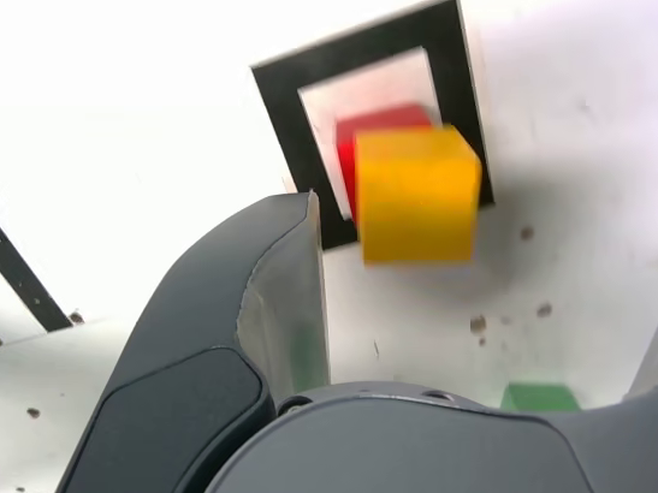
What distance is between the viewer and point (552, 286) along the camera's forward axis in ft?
0.910

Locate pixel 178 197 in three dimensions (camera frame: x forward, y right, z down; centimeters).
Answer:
(25.2, -8.2, -2.6)

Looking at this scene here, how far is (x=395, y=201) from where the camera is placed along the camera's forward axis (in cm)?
16.6

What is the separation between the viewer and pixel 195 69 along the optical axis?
219 millimetres

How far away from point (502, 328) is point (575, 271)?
54mm

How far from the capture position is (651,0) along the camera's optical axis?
0.672ft

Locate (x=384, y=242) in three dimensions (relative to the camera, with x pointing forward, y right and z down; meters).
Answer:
(0.172, 0.020, -0.002)

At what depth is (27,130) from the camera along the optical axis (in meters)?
0.233

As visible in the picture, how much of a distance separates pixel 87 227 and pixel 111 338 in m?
0.081

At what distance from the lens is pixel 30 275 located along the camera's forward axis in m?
0.277

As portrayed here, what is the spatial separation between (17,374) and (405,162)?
0.312 meters

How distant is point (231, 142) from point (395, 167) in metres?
0.107

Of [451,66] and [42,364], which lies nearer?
[451,66]

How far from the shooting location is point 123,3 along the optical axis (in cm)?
20.5

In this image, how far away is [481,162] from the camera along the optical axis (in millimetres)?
240

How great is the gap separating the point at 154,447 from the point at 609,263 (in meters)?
0.277

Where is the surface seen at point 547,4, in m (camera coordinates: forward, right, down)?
(0.205, 0.095, -0.106)

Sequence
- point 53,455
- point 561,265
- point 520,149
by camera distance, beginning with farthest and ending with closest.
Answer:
point 53,455, point 561,265, point 520,149

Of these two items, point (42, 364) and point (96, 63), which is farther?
point (42, 364)

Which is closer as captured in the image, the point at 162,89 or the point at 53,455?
the point at 162,89

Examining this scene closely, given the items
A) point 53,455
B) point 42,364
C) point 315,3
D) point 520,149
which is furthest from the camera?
point 53,455

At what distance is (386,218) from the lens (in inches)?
6.63

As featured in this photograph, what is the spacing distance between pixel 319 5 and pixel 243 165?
0.084m
